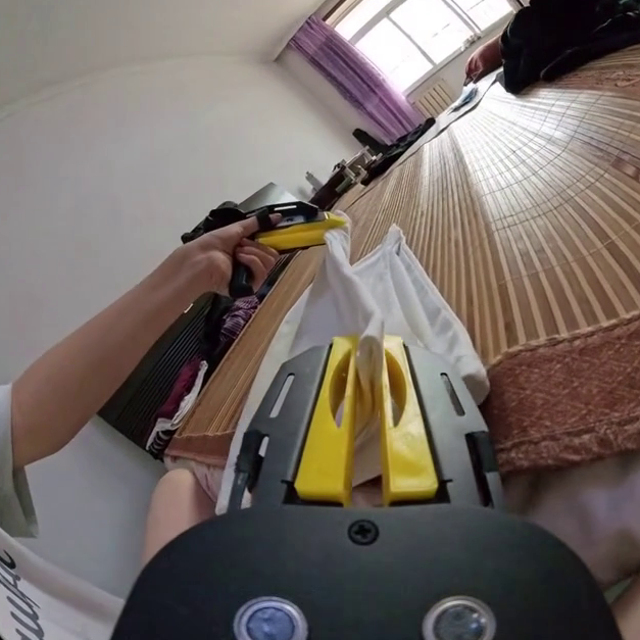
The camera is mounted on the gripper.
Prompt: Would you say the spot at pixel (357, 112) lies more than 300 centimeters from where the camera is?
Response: yes

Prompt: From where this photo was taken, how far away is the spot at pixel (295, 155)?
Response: approximately 4.329 meters

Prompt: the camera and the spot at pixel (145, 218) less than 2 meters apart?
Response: no

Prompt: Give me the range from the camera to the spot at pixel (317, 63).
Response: approximately 4.916 meters

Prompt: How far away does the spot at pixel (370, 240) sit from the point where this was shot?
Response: approximately 0.833 meters

